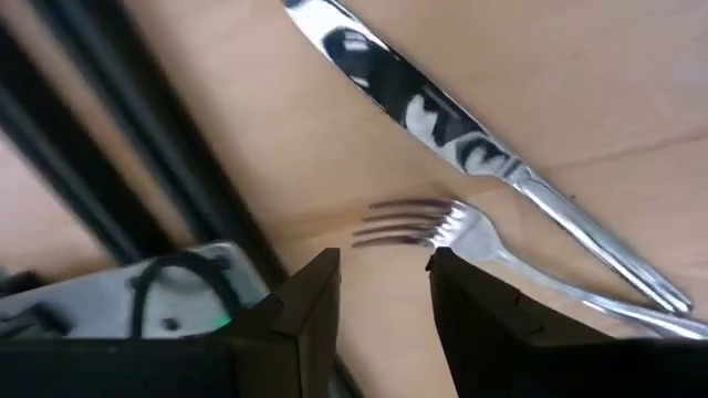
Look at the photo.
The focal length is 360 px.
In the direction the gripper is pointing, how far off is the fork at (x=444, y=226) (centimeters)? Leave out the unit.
5.3
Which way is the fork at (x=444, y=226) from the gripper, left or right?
right
